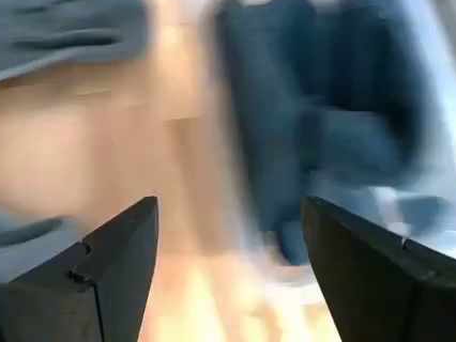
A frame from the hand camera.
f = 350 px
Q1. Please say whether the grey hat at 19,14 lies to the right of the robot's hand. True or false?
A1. false

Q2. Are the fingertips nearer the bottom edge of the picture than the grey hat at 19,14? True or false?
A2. True.

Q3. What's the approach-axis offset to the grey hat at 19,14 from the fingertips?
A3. Approximately 28.9 cm.

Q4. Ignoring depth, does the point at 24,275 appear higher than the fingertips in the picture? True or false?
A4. False.

